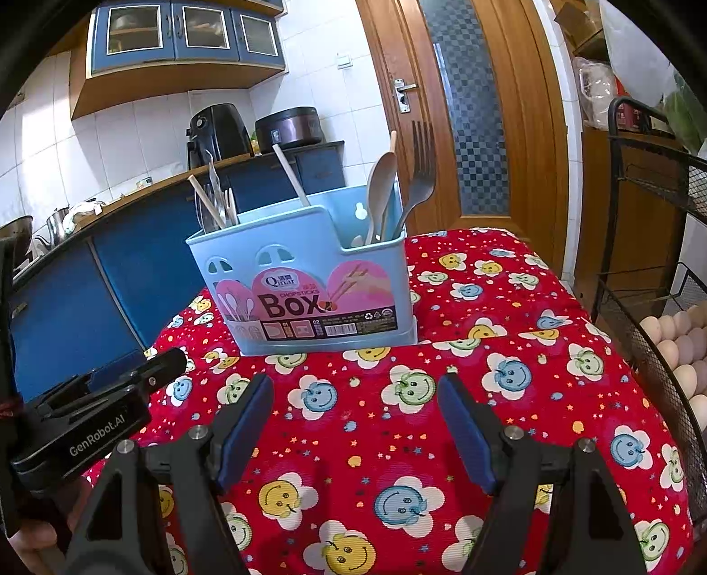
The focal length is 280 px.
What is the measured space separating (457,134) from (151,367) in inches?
53.91

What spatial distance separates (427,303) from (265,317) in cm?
17.2

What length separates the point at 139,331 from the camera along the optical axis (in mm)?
520

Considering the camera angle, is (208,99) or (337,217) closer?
(337,217)

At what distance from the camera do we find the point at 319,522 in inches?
4.54

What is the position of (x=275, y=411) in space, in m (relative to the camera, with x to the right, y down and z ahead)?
(-0.061, 0.094, 0.192)

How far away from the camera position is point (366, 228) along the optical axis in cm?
24.9

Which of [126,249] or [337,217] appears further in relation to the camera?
[126,249]

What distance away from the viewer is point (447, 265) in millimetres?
357

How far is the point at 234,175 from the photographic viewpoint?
774mm

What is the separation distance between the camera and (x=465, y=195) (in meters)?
1.23

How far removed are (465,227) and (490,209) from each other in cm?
16.2

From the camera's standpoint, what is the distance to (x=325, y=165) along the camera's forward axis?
49.06 inches

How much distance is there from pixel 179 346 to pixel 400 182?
1299 mm

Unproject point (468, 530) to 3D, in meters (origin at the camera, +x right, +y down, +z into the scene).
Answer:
(0.060, 0.123, 0.091)

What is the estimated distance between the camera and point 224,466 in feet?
0.20

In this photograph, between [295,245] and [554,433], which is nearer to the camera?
[554,433]

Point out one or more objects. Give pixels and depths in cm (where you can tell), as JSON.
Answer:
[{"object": "fork", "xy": [419, 172], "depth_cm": 18.5}, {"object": "black wire rack", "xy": [615, 194]}, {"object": "red smiley-flower tablecloth", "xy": [512, 353], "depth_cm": 18.4}, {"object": "wooden spoon", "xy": [382, 186], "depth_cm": 21.1}, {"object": "light blue utensil box", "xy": [304, 281], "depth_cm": 21.0}]
